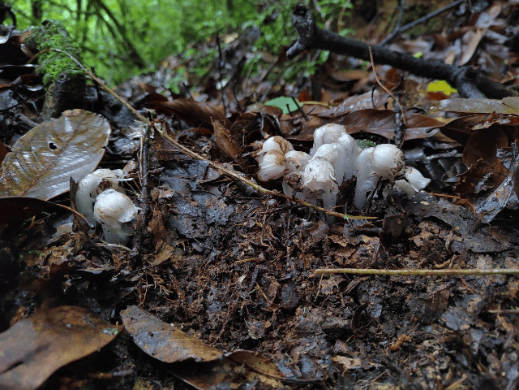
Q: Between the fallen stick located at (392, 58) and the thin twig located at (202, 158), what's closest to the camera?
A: thin twig
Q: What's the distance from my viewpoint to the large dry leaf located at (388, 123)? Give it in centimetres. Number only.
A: 30.5
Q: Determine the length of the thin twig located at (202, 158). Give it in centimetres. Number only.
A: 20.9
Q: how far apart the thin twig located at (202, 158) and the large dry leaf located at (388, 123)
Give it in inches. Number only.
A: 4.9
